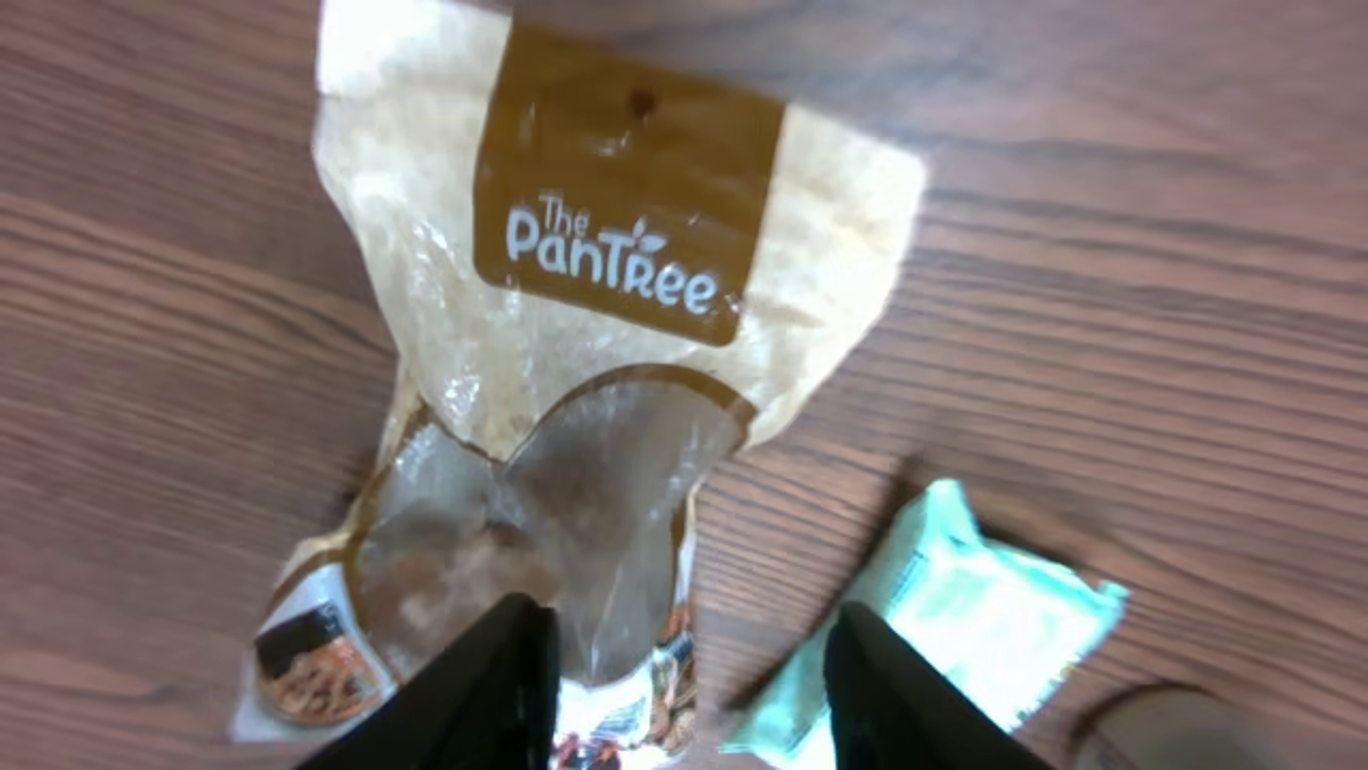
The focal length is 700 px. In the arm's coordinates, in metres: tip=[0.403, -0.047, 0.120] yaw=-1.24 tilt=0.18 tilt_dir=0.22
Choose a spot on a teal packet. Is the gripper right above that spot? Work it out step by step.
Teal packet: at (995, 610)
Where the gripper would land: (676, 424)
Gap right in the image ≈ 0.097 m
Gap up in the image ≈ -0.064 m
Image right, in the arm's axes = (cos(yaw), sin(yaw)) = (cos(-1.24), sin(-1.24)) = (0.325, -0.946)
Image up, in the arm's axes = (-sin(yaw), cos(yaw)) = (0.946, 0.325)
Move = gap right × image right + gap up × image up = 0.097 × (0.325, -0.946) + (-0.064) × (0.946, 0.325) = (-0.029, -0.113) m
Target = tip + move = (0.403, -0.047) + (-0.029, -0.113) = (0.374, -0.160) m
Distance to move = √((-0.029)² + (-0.113)²) = 0.117 m
Lined up (within 0.02 m)? 0.117 ≥ 0.02, so no
